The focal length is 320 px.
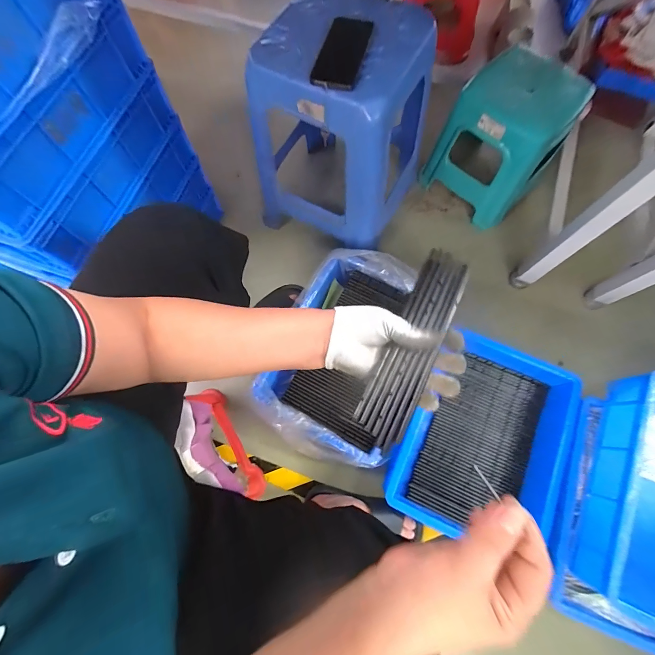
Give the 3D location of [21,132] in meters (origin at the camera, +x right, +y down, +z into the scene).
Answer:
(-0.417, -0.265, 0.434)

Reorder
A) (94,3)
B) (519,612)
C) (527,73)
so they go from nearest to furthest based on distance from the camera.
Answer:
1. (519,612)
2. (94,3)
3. (527,73)

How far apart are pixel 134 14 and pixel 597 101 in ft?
4.71

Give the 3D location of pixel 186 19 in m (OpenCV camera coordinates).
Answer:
(-0.457, -0.995, 1.026)

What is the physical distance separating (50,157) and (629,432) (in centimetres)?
108.6

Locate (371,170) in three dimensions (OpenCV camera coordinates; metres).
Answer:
(0.090, -0.326, 0.661)

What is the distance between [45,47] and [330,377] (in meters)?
0.69

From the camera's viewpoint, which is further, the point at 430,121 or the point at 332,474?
the point at 430,121

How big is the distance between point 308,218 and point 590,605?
98.3cm

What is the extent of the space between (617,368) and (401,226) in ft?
2.23

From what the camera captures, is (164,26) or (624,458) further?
(164,26)

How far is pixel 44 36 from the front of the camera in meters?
0.41

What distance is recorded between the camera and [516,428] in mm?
759

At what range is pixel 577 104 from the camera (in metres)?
0.70

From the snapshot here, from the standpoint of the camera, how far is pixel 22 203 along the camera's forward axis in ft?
1.51

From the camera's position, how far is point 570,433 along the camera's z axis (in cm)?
69.6

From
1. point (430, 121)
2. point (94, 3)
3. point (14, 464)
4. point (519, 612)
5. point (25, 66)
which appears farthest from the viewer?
point (430, 121)

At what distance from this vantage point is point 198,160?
2.522 ft

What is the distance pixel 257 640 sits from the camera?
0.903 feet

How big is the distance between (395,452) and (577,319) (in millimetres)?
637

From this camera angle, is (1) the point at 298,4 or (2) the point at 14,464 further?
(1) the point at 298,4

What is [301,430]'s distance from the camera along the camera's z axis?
66.3cm

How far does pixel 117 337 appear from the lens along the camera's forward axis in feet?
0.94
